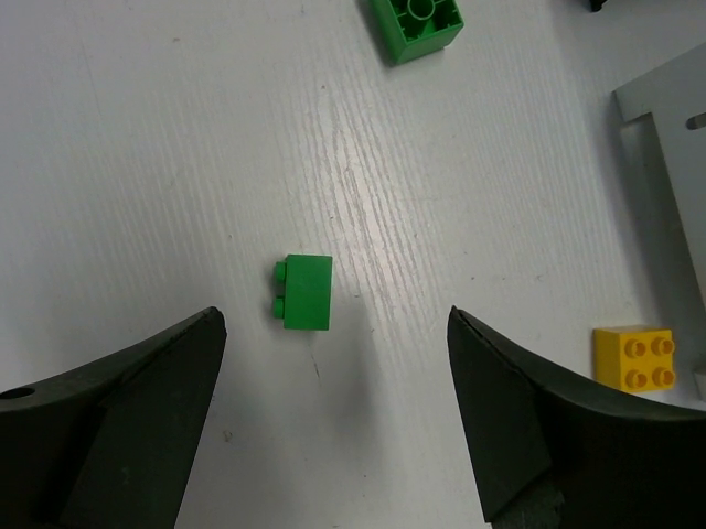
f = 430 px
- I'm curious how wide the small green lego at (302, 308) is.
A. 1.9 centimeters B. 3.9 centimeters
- A
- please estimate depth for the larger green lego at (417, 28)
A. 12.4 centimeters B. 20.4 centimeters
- B
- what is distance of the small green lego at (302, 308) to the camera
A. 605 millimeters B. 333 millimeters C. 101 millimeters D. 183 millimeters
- D
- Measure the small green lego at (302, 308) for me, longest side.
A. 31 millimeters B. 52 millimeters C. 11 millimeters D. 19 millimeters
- A
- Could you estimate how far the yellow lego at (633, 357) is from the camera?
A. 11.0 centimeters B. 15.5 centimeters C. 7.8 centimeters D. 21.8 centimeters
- D
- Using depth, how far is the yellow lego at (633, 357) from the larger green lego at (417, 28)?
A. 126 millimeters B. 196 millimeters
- B
